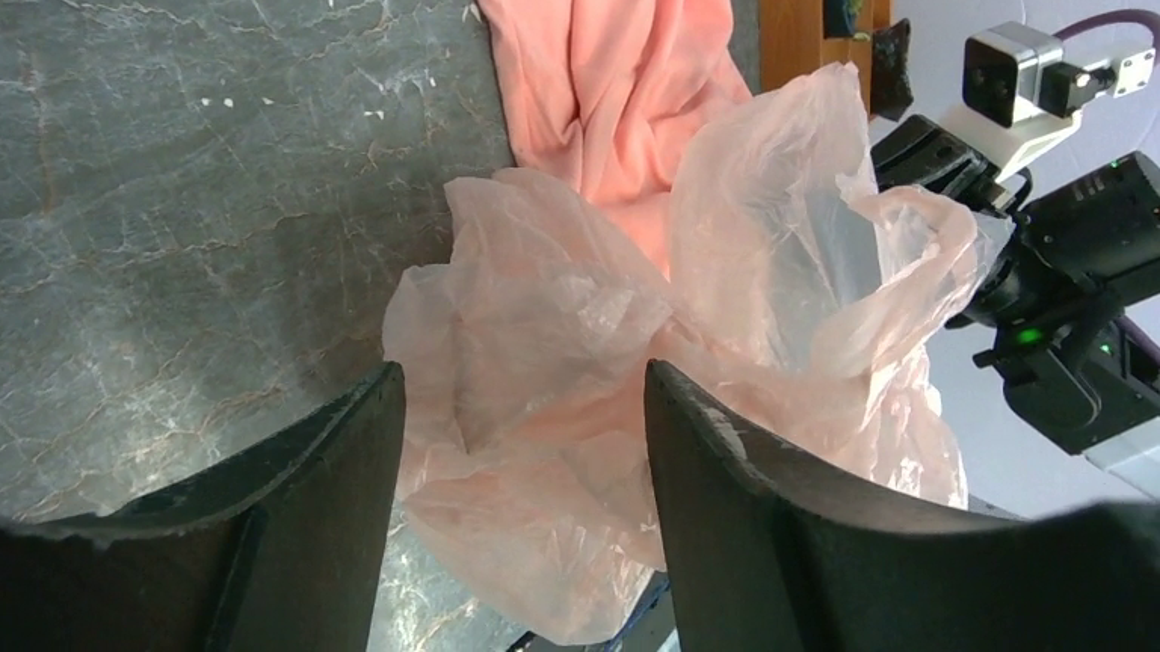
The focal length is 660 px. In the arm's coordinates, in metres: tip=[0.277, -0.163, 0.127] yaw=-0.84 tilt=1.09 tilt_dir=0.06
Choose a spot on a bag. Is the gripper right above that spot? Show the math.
Bag: at (823, 267)
Going straight down, the gripper lands at: (260, 322)
Error right in the image ~ 0.124 m
Error up in the image ~ 0.017 m
Image right, in the arm's axes = (cos(yaw), sin(yaw)) = (cos(-0.84), sin(-0.84)) = (0.667, -0.745)
Image up, in the arm's axes = (-sin(yaw), cos(yaw)) = (0.745, 0.667)
Move = error right * image right + error up * image up = 0.124 * (0.667, -0.745) + 0.017 * (0.745, 0.667) = (0.095, -0.081) m
Target = tip + move = (0.277, -0.163) + (0.095, -0.081) = (0.372, -0.244) m
Distance to move = sqrt(0.095**2 + (-0.081)**2) = 0.125 m
Lined up (within 0.02 m)? 0.125 >= 0.02, so no
